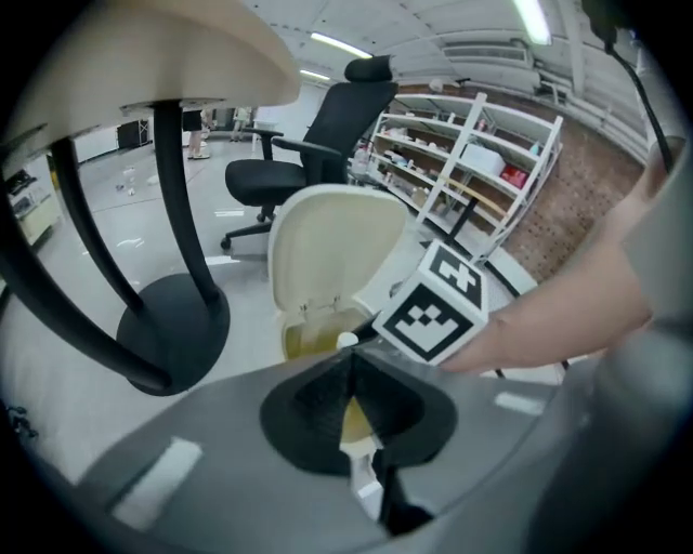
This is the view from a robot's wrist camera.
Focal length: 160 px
What's the distance between the black office chair at (315, 153) and point (236, 350)? A rough figure will do. Straight line: 756mm.
Where along the depth axis is the black office chair at (315, 153), counting from the camera? A rough figure will do. That's 461mm.
Out of point (361, 175) and point (382, 290), which is closer in? Should be point (382, 290).
From where this photo was taken, how far away is point (449, 180)? A rough figure will do. Somewhere near 1204mm.
Nearer to camera: point (434, 147), or point (236, 350)? Point (236, 350), by the look of it.
How far away from the viewer does point (448, 350) sit? A rough figure will do. I'd estimate 125mm.
Distance of point (449, 180) relative to point (448, 350)? A rough figure will do. Roughly 1622mm.
How distant is point (434, 147) from point (382, 290)? A rough figure will do. ~2261mm
